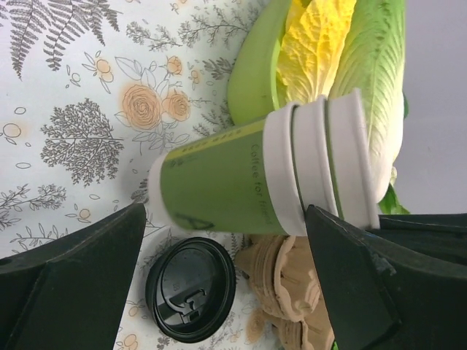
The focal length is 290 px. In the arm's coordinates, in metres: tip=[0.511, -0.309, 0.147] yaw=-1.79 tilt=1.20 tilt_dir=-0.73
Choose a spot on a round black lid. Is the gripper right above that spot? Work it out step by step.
Round black lid: pixel (190, 284)
Going straight down, the gripper lands at: (107, 206)
Error right in the image ≈ 0.080 m
Error up in the image ≈ -0.075 m
Image right, in the arm's axes = (cos(yaw), sin(yaw)) = (cos(-1.79), sin(-1.79)) = (-0.217, -0.976)
Image up, in the arm's axes = (-sin(yaw), cos(yaw)) = (0.976, -0.217)
Move = error right * image right + error up * image up = 0.080 * (-0.217, -0.976) + (-0.075) * (0.976, -0.217) = (-0.091, -0.062) m
Target = tip + move = (0.511, -0.309) + (-0.091, -0.062) = (0.420, -0.371) m
Length of the move = sqrt((-0.091)^2 + (-0.062)^2) = 0.110 m
Lined up (within 0.02 m)? 0.110 >= 0.02, so no
